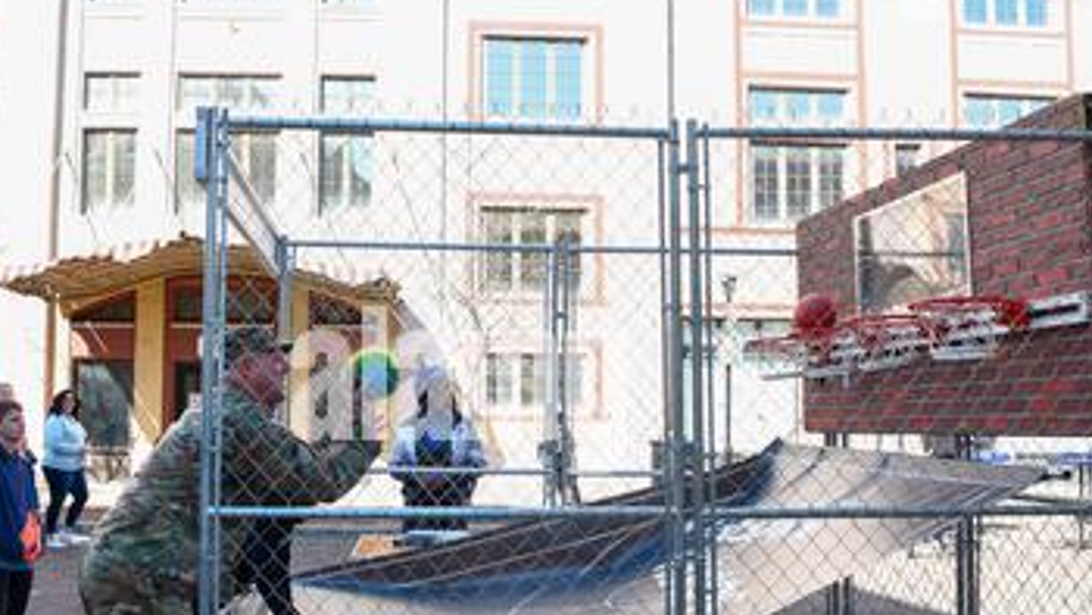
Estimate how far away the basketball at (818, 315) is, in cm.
551.2
